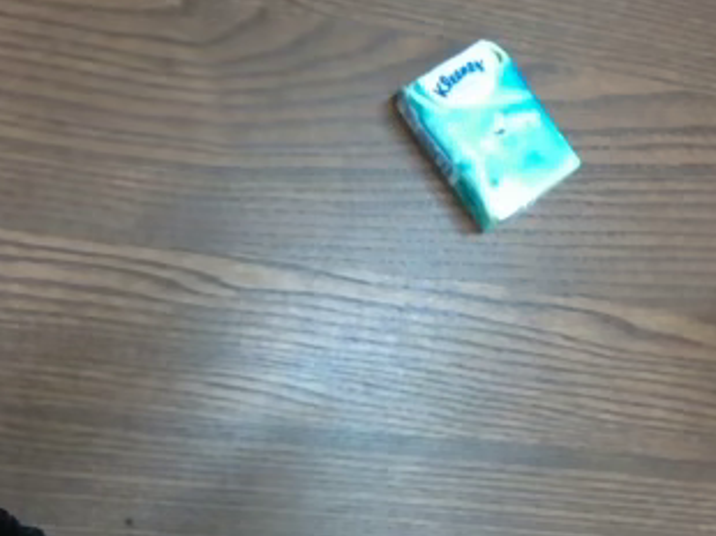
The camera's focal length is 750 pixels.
Width of the teal tissue pack @ x=490, y=135 please. I need it in mm.
=> Maybe 56 mm.
What's the camera depth reading for the teal tissue pack @ x=490, y=135 (mm)?
=> I'd estimate 337 mm.
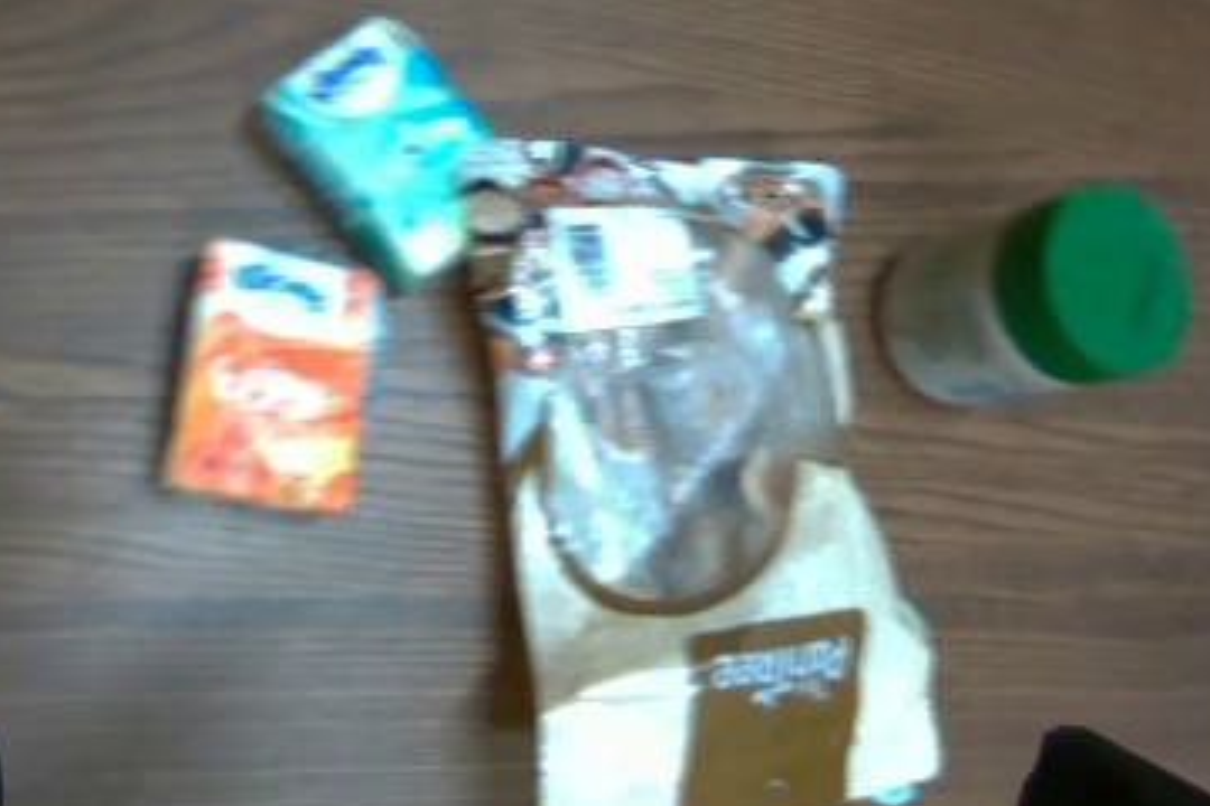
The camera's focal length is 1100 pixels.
Width of the orange packet @ x=270, y=374 please. I need it in mm.
=> Maybe 54 mm.
What's the camera depth reading for the green-lidded jar @ x=1040, y=303 (mm)?
=> I'd estimate 357 mm.
